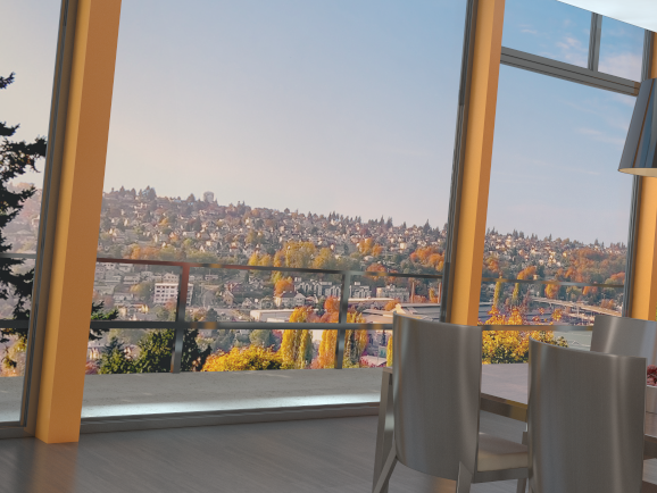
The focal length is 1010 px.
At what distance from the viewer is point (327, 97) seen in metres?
6.59

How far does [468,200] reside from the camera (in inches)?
288

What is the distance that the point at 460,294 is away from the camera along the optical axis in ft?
24.1

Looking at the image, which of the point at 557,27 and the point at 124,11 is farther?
the point at 557,27

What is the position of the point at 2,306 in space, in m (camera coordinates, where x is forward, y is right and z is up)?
(5.36, -1.72, -0.31)

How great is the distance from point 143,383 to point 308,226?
148cm

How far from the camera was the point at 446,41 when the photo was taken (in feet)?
23.7

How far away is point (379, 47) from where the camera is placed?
6833 millimetres

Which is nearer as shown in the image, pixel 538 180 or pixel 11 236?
pixel 11 236

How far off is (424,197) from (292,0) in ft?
5.71

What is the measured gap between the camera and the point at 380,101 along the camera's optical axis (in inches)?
271

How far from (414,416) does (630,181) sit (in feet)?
18.0

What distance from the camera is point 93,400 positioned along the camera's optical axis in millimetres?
5731

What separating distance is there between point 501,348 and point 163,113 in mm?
3411

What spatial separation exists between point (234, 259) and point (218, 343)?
0.52 meters

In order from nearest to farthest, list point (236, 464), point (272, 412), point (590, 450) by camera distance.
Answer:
point (590, 450)
point (236, 464)
point (272, 412)

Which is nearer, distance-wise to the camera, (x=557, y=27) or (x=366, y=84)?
(x=366, y=84)

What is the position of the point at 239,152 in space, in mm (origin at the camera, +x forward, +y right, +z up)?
(6199, -551, 580)

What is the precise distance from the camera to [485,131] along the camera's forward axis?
7.26 meters

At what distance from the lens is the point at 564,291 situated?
8249 mm

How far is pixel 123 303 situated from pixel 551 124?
3.92 meters

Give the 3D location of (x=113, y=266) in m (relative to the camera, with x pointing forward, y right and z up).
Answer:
(5.73, -1.22, -0.11)

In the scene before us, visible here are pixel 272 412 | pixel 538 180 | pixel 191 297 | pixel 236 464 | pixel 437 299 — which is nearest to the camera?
pixel 236 464
